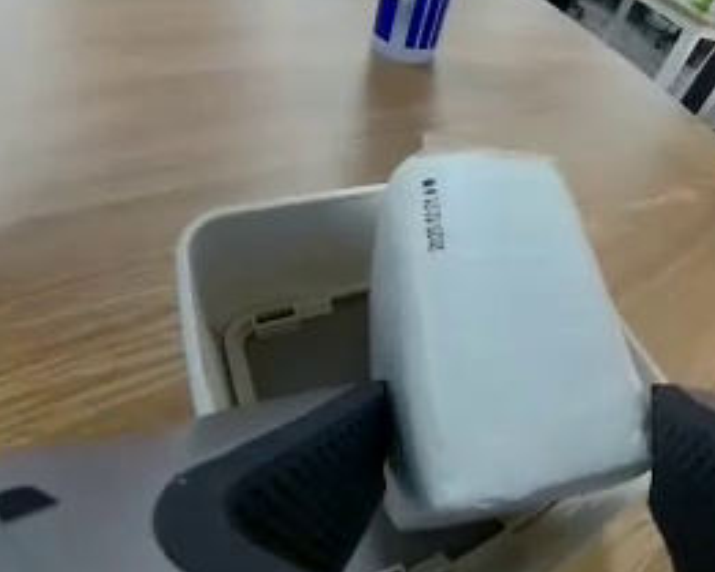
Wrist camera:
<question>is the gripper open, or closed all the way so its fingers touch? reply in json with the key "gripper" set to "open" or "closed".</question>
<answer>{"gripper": "open"}</answer>
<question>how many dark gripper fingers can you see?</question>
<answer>there are two dark gripper fingers.</answer>
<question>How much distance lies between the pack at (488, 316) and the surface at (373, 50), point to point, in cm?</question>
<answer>Straight-line distance, the pack at (488, 316) to the surface at (373, 50): 32.6 centimetres.</answer>
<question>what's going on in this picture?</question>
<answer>a gripper is holding a white plastic-wrapped pack over an off-white container on a wooden table, with a blue and white cylindrical object standing behind it.</answer>
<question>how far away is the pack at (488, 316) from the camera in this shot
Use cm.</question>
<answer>The distance from the camera to the pack at (488, 316) is 9.4 centimetres.</answer>
